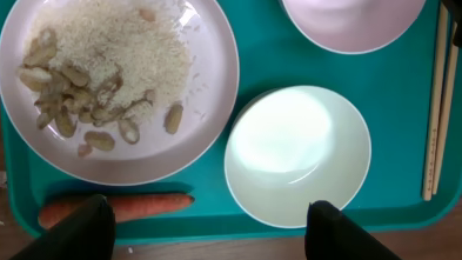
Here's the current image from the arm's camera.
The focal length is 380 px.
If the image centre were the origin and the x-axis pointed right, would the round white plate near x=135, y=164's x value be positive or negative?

negative

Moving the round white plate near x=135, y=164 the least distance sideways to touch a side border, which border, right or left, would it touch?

left

